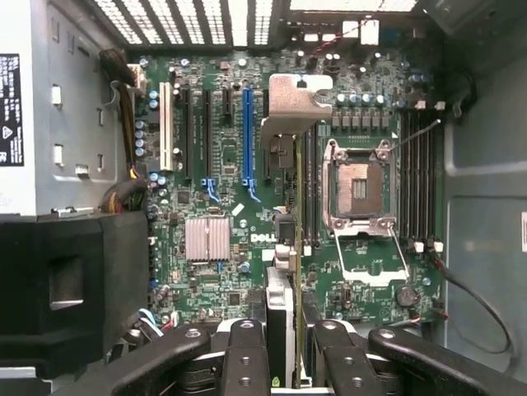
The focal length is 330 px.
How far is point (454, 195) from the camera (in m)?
0.326
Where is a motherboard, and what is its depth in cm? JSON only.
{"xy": [222, 208], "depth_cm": 33.4}
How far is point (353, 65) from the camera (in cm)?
33.5
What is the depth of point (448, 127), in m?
0.339
